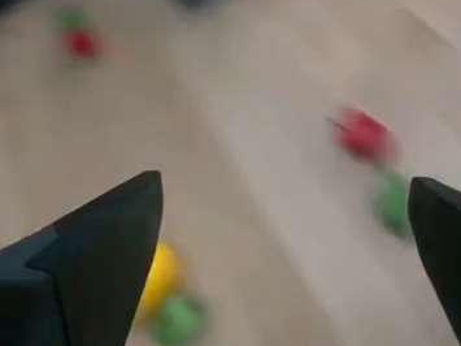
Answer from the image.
* **the yellow lemon at pixel (164, 279) left-right relation to gripper:** Left
